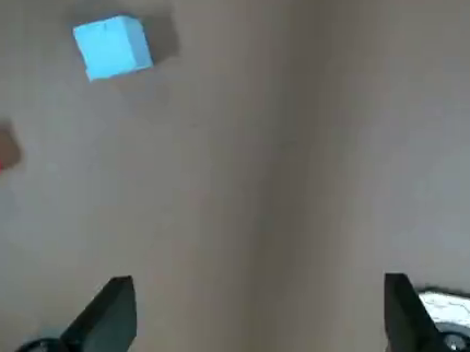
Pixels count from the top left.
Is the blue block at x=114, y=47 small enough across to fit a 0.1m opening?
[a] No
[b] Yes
b
